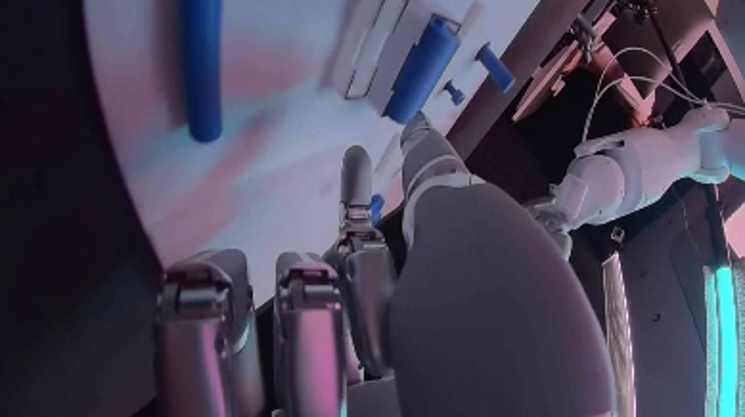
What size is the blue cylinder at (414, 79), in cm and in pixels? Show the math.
Real size ≈ 6.2 cm
Edge pixels: (391, 119), (449, 24)
Size in pixels = sqrt((449 - 391)^2 + (119 - 24)^2) = 111 px
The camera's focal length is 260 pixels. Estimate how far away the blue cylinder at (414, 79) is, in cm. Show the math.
Depth = focal length * real size / size in pixels = 260 * 6.2 / 111 = 14.5 cm
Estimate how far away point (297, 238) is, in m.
0.261
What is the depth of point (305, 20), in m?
0.096
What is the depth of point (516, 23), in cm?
25.9
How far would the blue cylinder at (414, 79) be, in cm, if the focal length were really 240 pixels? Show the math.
Depth = focal length * real size / size in pixels = 240 * 6.2 / 111 = 13.4 cm
